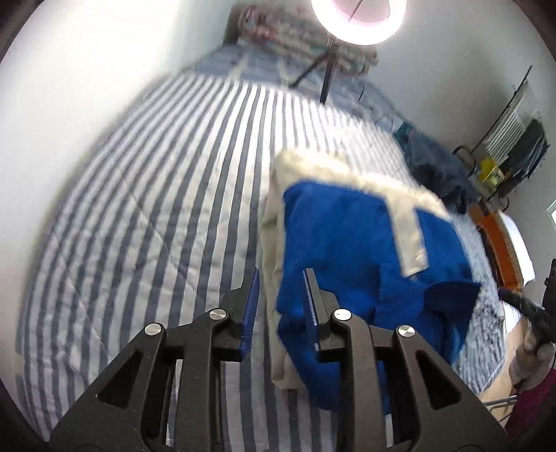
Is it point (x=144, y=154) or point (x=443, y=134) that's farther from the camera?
point (x=443, y=134)
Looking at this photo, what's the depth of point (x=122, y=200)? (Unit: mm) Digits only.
200
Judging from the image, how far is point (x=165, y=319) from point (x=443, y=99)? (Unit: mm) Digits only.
2373
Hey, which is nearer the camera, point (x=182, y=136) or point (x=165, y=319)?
point (x=165, y=319)
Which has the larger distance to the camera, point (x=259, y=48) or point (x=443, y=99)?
point (x=443, y=99)
